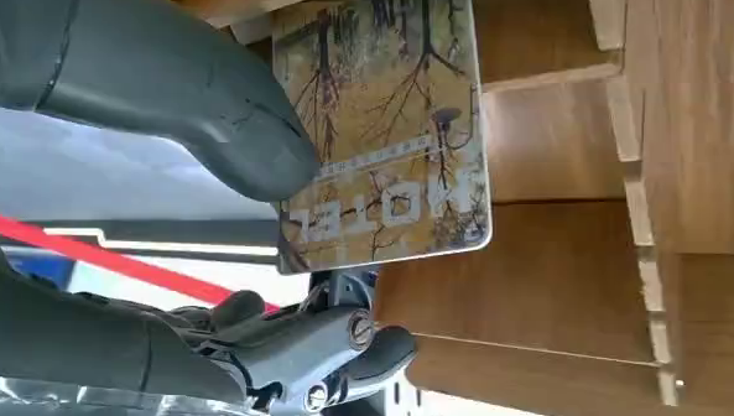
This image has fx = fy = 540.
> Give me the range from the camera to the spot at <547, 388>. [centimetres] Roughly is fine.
It's 21cm away.
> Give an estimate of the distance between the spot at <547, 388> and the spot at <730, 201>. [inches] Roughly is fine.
4in or so.
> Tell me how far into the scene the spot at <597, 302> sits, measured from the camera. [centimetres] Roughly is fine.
The camera is 19cm from the spot at <597, 302>.
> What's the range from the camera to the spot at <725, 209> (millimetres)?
181mm.
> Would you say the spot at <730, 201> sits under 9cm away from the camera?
no
